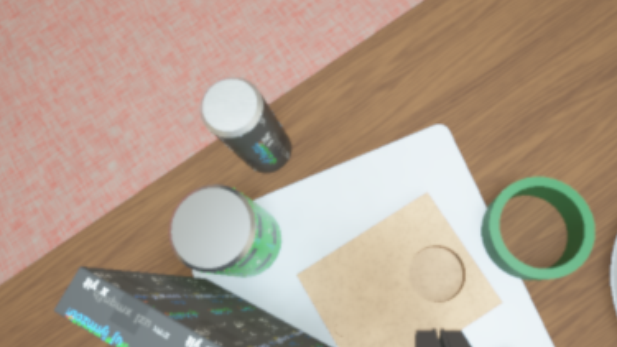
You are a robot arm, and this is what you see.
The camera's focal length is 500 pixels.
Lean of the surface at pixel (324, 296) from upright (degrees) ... 90
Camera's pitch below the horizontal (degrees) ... 73
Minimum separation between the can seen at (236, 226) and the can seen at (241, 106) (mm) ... 35
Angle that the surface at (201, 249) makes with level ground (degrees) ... 0
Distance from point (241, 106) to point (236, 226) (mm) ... 98
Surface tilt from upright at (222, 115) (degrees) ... 90
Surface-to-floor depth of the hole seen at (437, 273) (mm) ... 23
